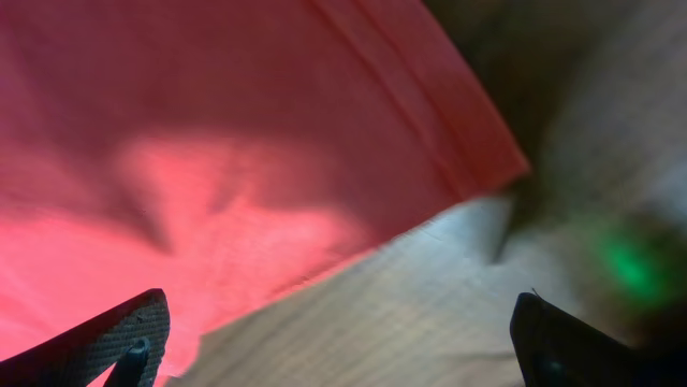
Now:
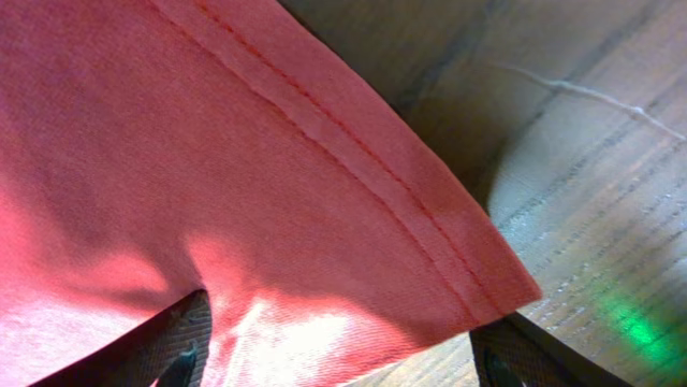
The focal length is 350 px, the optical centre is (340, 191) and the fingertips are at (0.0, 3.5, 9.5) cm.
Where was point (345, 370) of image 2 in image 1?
[329, 259]
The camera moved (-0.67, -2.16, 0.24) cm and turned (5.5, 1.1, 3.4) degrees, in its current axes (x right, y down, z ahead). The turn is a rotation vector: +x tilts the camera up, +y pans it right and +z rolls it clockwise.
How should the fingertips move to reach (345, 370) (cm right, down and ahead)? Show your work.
In image 1: (329, 259)
Lens distortion: small
With the camera's turn undone = (329, 259) rotated by (-5.5, -1.1, -3.4) degrees = (327, 295)
Shift in y = 295 − 370 = -75 px
Pixels from centre = 295 − 191 = 104 px
Depth = (focal length × move down − pixels from centre × move ahead) ÷ shift = (350 × (-2.16) − 104 × 0.24) ÷ (-75) = (-756 − 24.96) ÷ (-75) = -780.96 ÷ (-75) = 10.4 cm
Right of the camera = (x − centre x) × depth ÷ focal length = (345 − 340) × 10.4 ÷ 350 = 0.1 cm
Down from the camera = (y − centre y) × depth ÷ focal length = (370 − 191) × 10.4 ÷ 350 = 5.3 cm
Offset = (right, down, depth) − fingertips = (0.1, 5.3, 10.4) − (0.0, 3.5, 9.5) = (0.1, 1.8, 0.9) cm
Between the fingers? no
